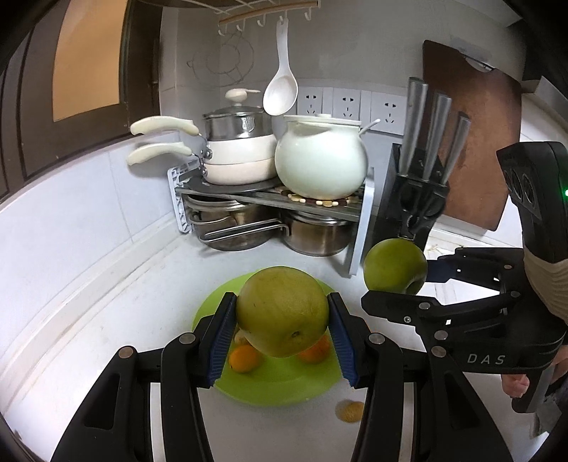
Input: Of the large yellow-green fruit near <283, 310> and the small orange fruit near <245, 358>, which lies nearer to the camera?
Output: The large yellow-green fruit.
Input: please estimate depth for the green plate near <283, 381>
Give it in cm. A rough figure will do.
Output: 21 cm.
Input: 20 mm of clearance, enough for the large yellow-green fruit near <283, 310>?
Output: No.
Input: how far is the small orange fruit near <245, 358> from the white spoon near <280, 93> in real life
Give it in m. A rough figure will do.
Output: 0.42 m.
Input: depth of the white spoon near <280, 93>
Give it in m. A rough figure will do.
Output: 0.34 m.
